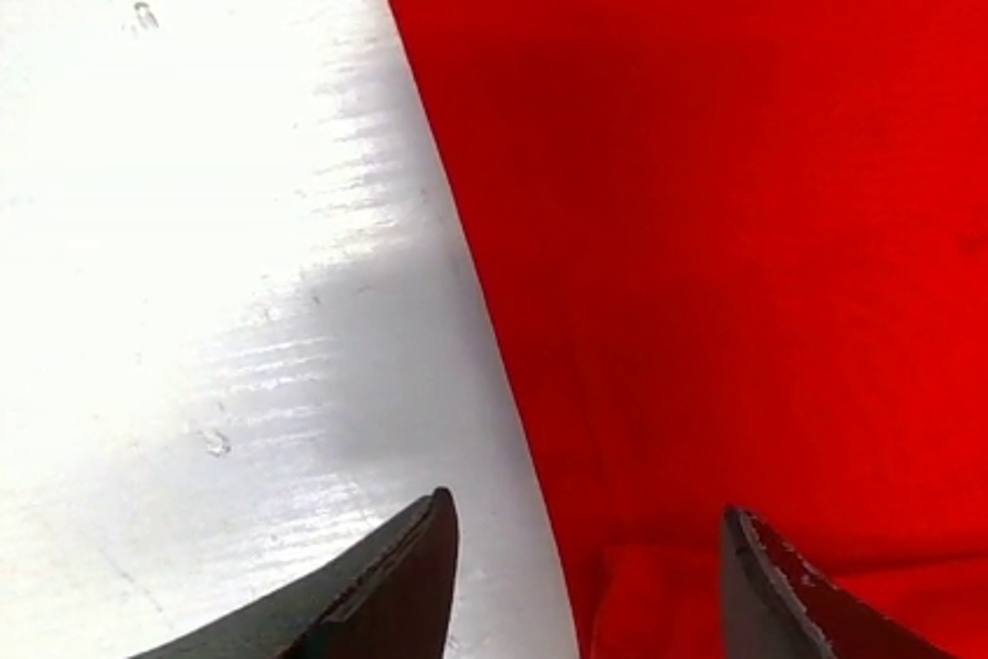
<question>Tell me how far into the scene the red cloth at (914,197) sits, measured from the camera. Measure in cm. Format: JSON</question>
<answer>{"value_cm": 20}</answer>
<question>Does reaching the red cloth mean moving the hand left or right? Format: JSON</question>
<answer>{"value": "right"}</answer>
